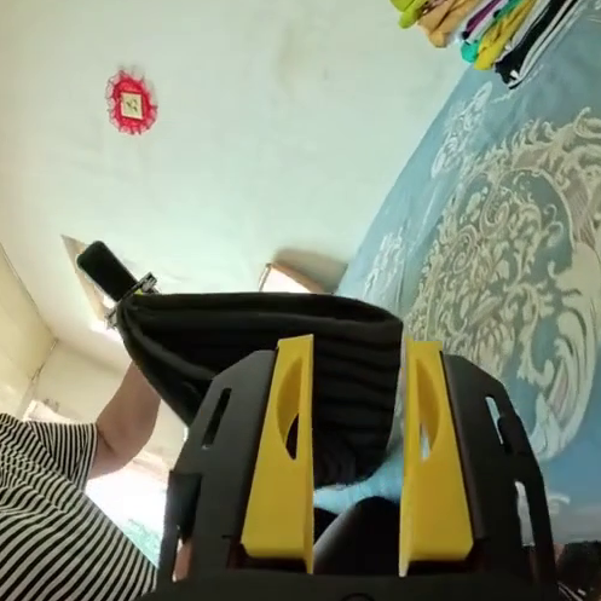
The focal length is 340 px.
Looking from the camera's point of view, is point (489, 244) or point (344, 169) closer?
point (489, 244)

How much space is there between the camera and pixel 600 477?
0.128m

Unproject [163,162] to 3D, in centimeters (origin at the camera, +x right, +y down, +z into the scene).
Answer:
(-58.3, -58.3, 133.7)

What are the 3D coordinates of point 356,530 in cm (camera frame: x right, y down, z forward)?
(5.3, 24.4, 30.5)

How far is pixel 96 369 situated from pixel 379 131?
390.3 cm

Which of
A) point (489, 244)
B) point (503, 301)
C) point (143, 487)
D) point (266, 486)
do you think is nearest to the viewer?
point (266, 486)

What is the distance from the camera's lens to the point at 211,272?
1811 millimetres

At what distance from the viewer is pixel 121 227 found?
1.712m

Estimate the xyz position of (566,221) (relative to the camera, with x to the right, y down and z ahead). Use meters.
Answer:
(0.195, -0.067, 0.201)

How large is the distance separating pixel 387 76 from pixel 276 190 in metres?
0.593

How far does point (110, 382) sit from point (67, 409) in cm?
60.3

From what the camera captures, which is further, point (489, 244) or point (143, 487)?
point (143, 487)

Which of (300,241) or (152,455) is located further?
(152,455)

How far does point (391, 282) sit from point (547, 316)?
0.528 meters

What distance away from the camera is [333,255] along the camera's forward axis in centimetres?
148.1

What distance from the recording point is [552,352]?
170 millimetres

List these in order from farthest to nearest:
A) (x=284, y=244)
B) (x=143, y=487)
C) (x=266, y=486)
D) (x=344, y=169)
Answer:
(x=143, y=487), (x=284, y=244), (x=344, y=169), (x=266, y=486)

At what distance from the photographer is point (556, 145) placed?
0.252 metres

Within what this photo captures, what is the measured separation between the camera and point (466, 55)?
0.429 m

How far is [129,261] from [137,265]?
49 millimetres

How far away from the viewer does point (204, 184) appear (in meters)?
1.373

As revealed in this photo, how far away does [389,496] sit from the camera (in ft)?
1.096

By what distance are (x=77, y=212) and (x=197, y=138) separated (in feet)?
3.259
